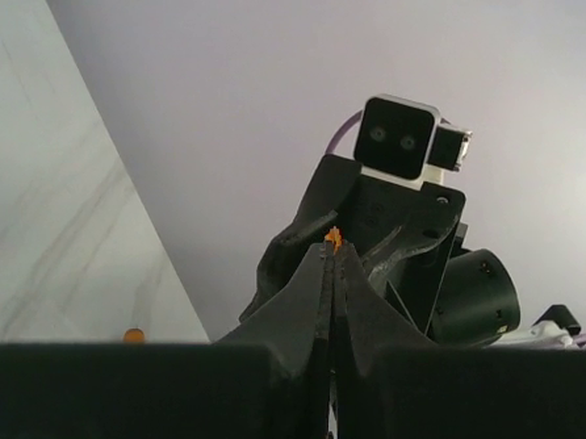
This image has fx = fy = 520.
(1) how about the surface at (83, 71), is it farther than 0.6 metres from the camera
Solution: yes
(2) Seen from the camera, which is farther off, the surface at (238, 155) or the surface at (350, 210)?
Solution: surface at (238, 155)
(3) depth from camera for the surface at (338, 115)
Use metres.
Solution: 0.792
(4) How far into the scene is the surface at (258, 166), counting from the camera, in metres?
Solution: 0.800
(5) How distant is the surface at (83, 71) from the surface at (338, 115), in metres?
Solution: 0.398
(6) Can you tell how far the surface at (153, 50) is from the camera, in metres?
Solution: 0.799
(7) Tell me the distance from the viewpoint to the surface at (422, 3). Use metres.
Solution: 0.772
